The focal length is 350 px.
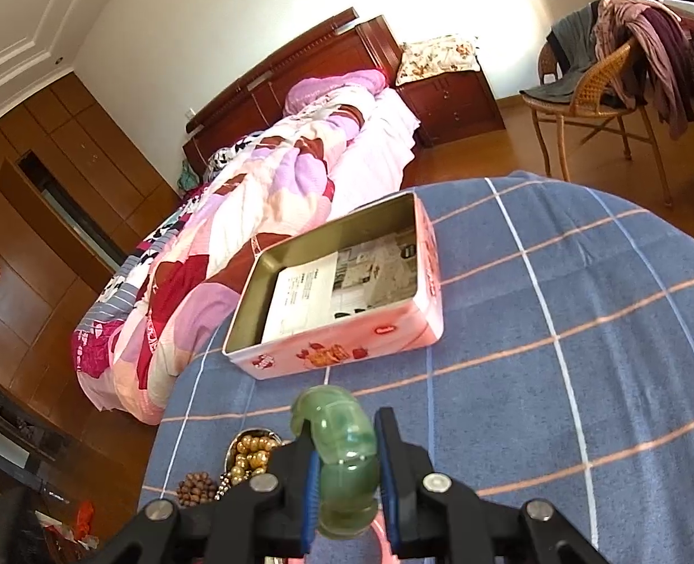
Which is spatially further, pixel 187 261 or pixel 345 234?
pixel 187 261

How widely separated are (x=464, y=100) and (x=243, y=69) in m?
1.68

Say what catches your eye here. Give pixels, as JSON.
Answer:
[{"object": "green jade bangle", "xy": [340, 470]}]

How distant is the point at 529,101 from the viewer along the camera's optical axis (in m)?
0.93

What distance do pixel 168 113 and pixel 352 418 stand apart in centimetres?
351.2

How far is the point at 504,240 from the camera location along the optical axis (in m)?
0.28

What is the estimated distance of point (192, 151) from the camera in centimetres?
272.3

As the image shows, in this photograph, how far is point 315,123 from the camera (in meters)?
1.26

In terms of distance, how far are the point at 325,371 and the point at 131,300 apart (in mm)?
1209

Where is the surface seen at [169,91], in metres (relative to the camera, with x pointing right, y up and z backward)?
(-1.589, 1.817, -2.492)

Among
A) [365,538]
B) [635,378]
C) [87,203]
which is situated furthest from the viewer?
[87,203]

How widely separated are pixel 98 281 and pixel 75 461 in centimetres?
155.6

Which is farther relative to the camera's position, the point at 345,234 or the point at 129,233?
the point at 129,233

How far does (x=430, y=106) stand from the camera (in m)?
1.83

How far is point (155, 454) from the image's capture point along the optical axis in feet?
1.02

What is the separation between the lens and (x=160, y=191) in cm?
322.2

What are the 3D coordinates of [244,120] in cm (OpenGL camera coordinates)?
(-77.7, 128.2, -238.8)

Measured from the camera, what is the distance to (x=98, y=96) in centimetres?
257.1
